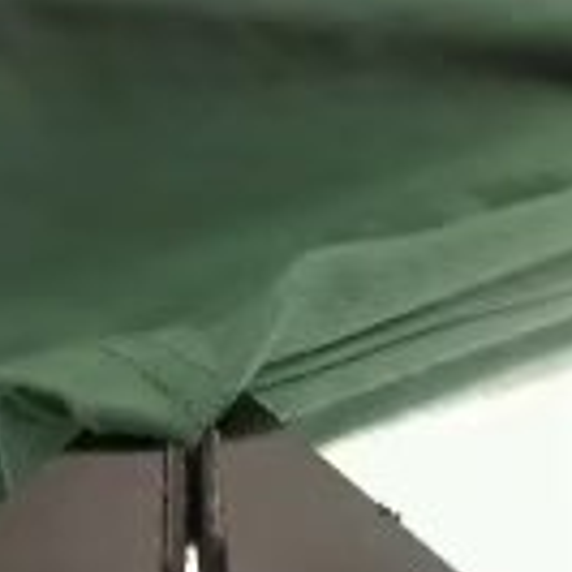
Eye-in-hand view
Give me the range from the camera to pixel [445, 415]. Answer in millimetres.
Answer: 391
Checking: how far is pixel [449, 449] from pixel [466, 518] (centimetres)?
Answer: 3.5
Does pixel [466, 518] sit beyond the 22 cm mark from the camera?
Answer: Yes.
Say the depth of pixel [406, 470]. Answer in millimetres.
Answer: 382
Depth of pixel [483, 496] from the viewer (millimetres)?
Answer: 420
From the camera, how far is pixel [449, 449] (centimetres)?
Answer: 39.7
